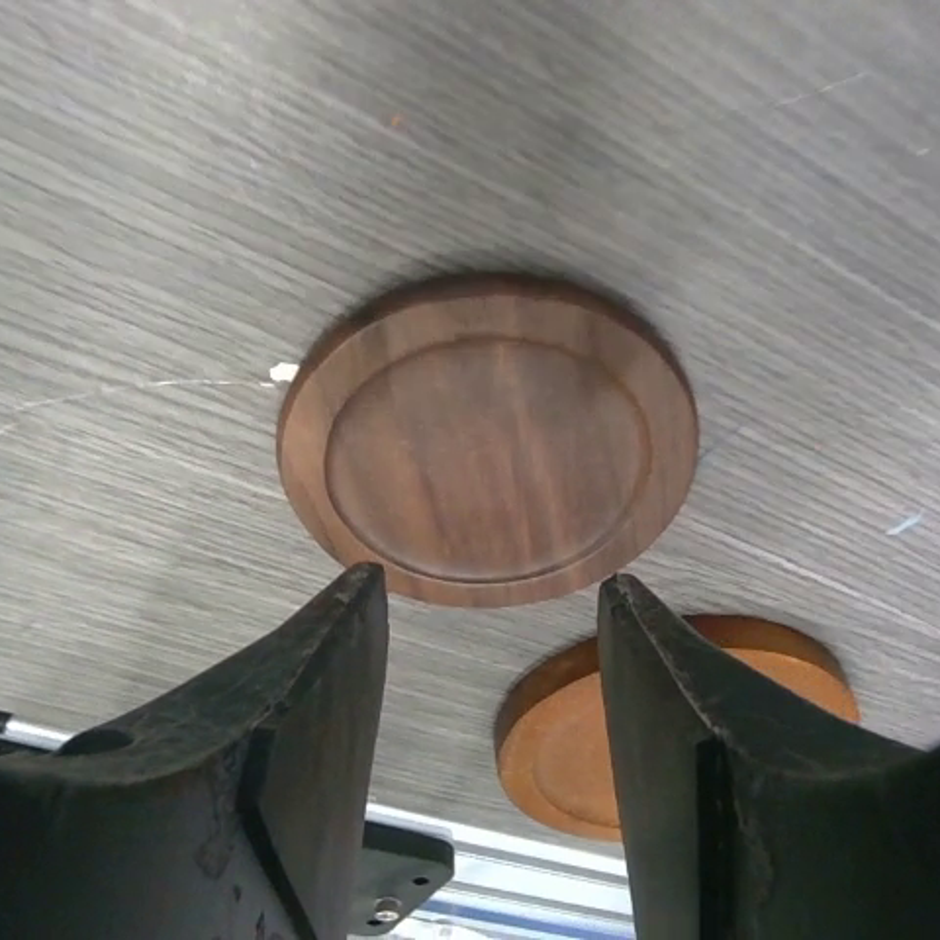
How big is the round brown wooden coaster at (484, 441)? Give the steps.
Physical size ≈ 8.7 cm
Edges: (279, 441), (696, 441)
Apparent size = 696 - 279 = 417 px
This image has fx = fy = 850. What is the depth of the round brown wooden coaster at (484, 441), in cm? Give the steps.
Depth = focal length * physical size / apparent size = 850 * 8.7 / 417 = 17.7 cm
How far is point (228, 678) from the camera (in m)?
0.09
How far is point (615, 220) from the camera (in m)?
0.15
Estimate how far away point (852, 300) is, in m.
0.17
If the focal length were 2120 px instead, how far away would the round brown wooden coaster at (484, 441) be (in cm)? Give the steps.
Depth = focal length * physical size / apparent size = 2120 * 8.7 / 417 = 44.2 cm
